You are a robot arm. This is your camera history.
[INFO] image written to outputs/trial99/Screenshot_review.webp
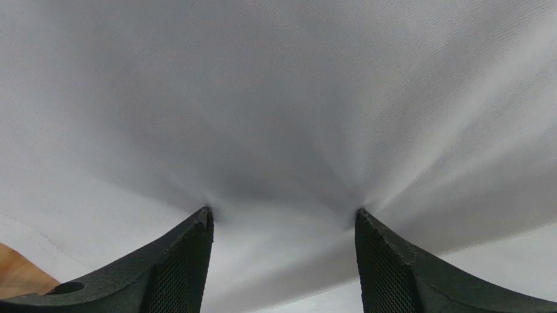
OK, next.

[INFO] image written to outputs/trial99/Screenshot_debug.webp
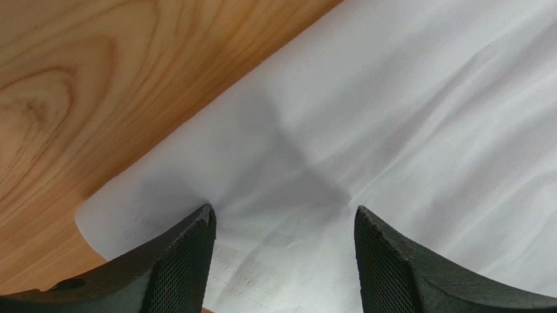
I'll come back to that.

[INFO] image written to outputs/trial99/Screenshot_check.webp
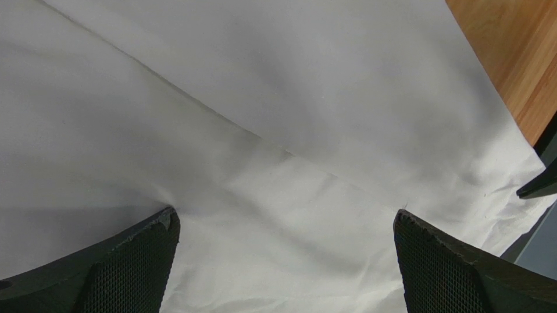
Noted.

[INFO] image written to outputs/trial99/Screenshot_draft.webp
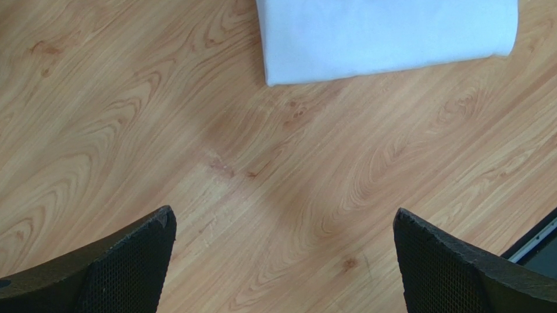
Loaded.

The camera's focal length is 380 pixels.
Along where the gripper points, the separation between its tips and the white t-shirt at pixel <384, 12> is 23.5 cm.
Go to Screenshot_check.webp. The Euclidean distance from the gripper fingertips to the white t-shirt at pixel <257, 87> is 5.2 cm.
